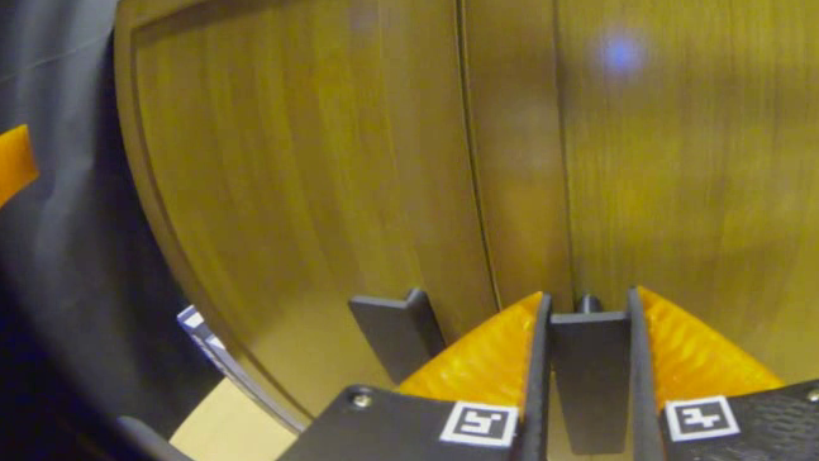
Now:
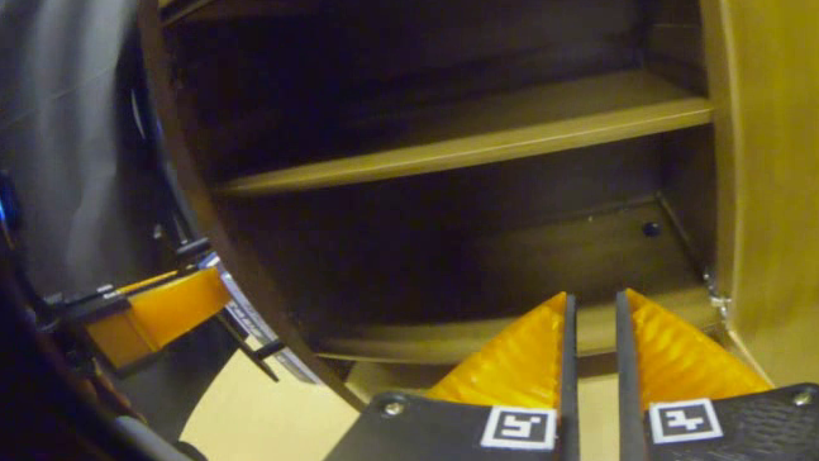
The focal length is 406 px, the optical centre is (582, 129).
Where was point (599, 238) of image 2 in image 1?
hidden
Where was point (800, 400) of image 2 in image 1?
on the gripper
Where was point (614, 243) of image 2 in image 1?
hidden
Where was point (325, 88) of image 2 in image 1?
hidden
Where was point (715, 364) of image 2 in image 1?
on the gripper
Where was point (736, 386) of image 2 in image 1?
on the gripper
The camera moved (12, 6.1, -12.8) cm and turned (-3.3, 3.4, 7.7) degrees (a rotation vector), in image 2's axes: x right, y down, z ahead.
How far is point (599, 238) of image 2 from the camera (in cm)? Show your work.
In image 1: hidden, so can't triangulate
Estimated depth ≈ 63.2 cm
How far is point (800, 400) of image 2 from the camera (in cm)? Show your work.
In image 1: it moves with the camera, so can't triangulate
Estimated depth ≈ 5.8 cm
